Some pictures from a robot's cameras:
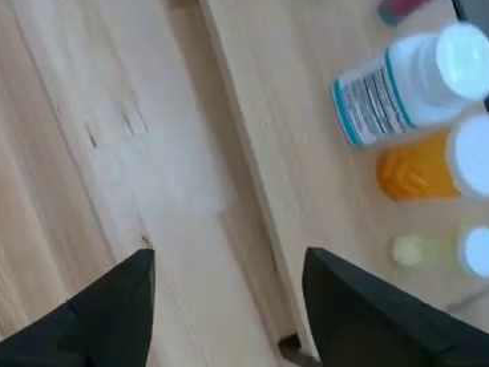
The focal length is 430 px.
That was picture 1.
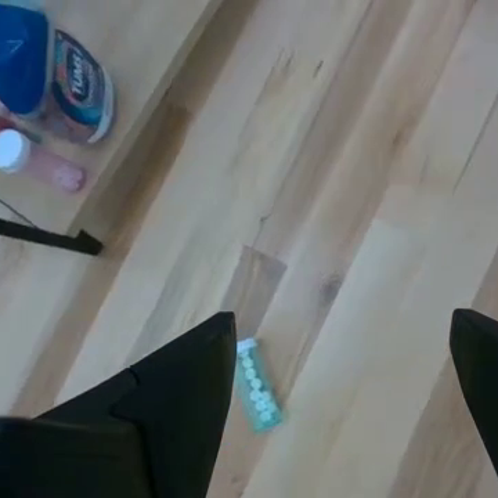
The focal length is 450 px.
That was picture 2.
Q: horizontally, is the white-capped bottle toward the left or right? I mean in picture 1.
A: Right
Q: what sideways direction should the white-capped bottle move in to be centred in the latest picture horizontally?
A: Right
